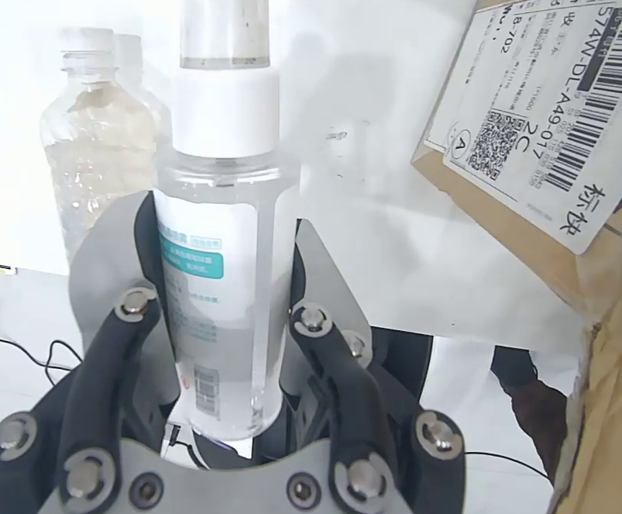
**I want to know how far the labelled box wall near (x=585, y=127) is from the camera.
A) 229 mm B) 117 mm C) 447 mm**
B

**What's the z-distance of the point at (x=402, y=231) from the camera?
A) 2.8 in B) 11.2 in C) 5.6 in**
B

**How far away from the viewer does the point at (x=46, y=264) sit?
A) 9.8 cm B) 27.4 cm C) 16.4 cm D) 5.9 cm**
B

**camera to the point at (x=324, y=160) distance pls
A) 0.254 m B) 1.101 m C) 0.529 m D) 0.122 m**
A

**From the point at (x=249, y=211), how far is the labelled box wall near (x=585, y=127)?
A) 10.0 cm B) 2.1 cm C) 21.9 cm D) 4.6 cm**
A

